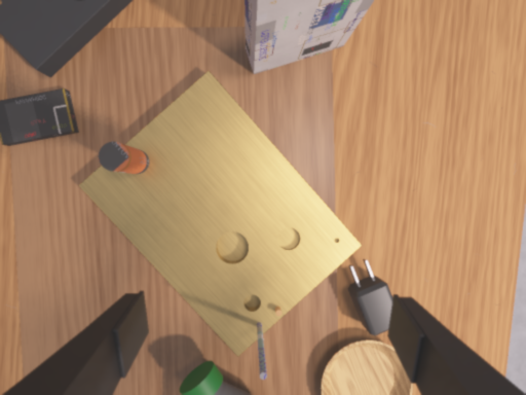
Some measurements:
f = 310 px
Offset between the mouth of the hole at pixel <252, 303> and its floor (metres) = 0.009
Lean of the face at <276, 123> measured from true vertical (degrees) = 90
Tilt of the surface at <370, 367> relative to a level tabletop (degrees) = 0
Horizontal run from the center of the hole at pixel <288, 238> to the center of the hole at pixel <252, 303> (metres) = 0.059
